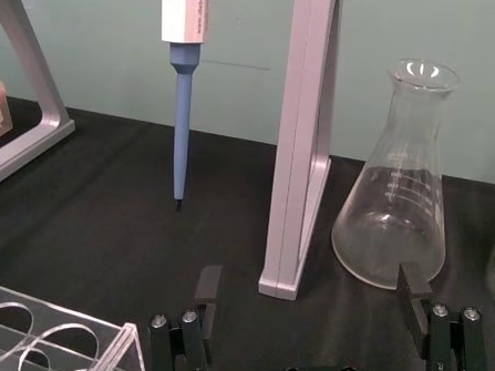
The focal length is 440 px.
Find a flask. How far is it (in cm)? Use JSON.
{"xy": [396, 187], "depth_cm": 27.6}
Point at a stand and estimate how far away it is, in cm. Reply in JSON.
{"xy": [308, 75], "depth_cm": 25.2}
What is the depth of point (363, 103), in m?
0.698
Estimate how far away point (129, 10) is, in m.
0.740
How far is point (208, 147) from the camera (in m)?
0.456
